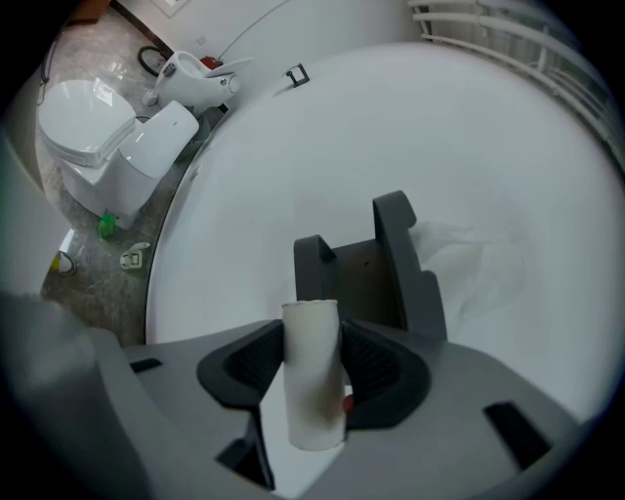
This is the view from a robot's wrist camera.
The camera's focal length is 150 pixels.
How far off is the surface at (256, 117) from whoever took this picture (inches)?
21.7in
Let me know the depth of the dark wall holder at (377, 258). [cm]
16.0cm
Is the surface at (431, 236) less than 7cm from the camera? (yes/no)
No
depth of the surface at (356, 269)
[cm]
16.5cm
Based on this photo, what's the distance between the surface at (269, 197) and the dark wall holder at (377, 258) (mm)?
227mm
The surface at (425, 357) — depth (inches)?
1.4in
